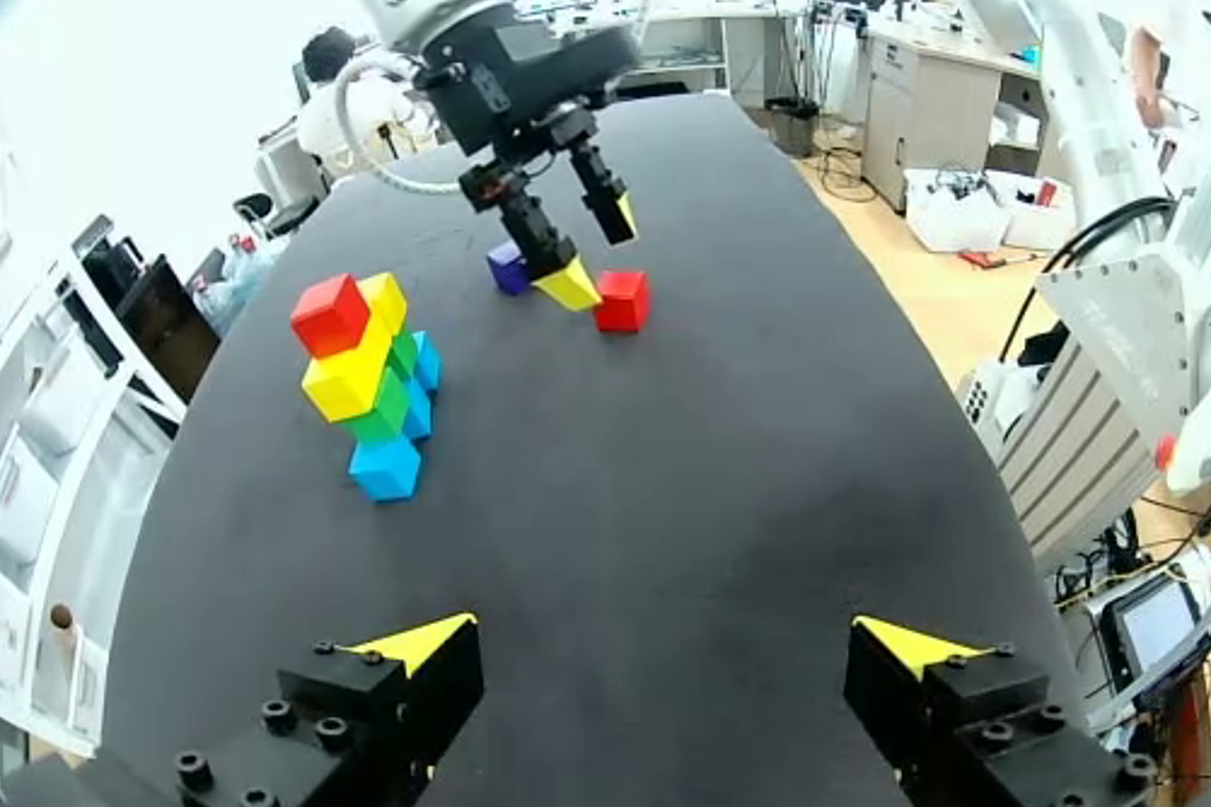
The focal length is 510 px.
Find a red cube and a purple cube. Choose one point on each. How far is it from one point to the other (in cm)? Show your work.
Red cube: pixel (624, 288), depth ≈ 32.7 cm
Purple cube: pixel (506, 264), depth ≈ 36.4 cm
Gap in the image plane ≈ 10.1 cm
Depth gap = 36.4 - 32.7 = 3.7 cm
Distance = √(gap in the image plane² + depth gap²) = √(10.1² + 3.7²) = 10.8 cm
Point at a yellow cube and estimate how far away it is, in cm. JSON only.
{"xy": [383, 293], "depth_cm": 26.1}
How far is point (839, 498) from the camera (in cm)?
25.1
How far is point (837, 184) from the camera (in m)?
2.017
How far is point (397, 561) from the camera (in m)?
0.254
